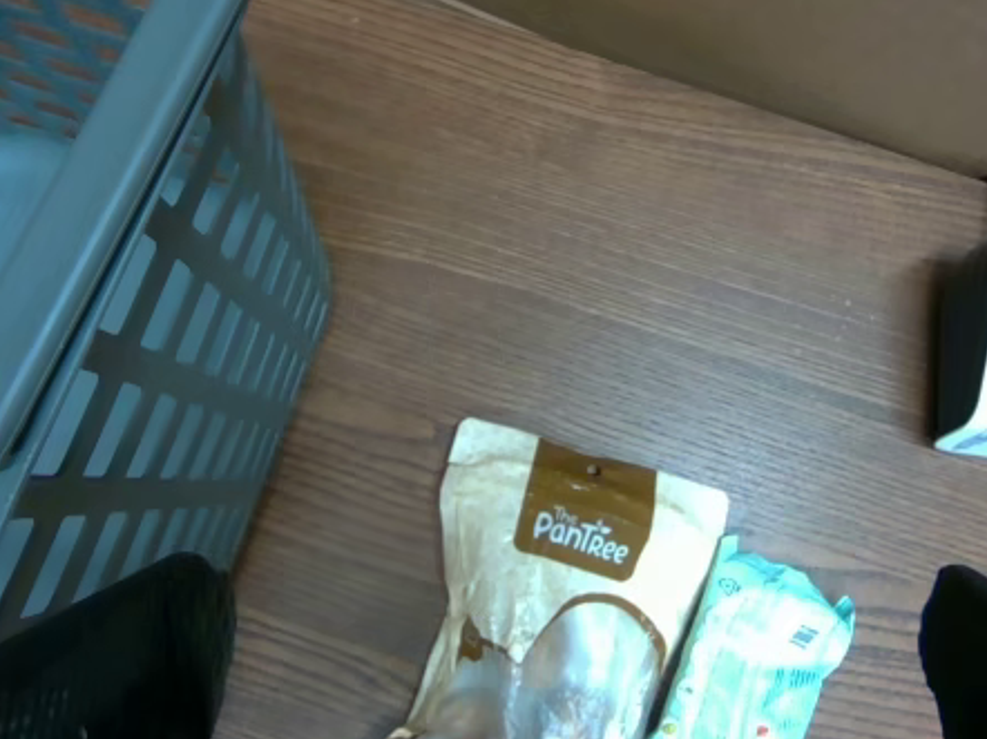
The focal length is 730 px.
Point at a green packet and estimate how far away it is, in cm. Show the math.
Position in the image: (771, 637)
Edges: (689, 636), (823, 685)
Span in pixels = √((823 − 689)² + (685 − 636)²) = 143 px
True span ≈ 7.6 cm
Depth = focal length × true span ÷ span in pixels = 730 × 7.6 ÷ 143 = 38.8 cm
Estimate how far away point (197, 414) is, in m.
0.26
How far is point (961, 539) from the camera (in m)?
0.41
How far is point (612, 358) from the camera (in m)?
0.42
